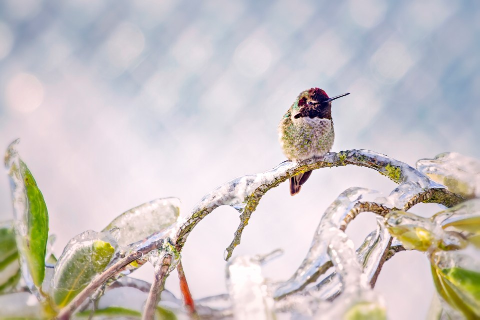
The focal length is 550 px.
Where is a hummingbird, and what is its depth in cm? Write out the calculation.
Location: (307, 130)
Edges: (291, 195), (318, 87)
Size in the image = √((318 - 291)² + (195 - 87)²) = 111 px
Real size ≈ 8.2 cm
Distance from the camera = focal length · real size / size in the image = 550 · 8.2 / 111 = 40.6 cm
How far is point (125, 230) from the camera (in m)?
0.21
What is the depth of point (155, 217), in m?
0.21
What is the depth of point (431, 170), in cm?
21.0
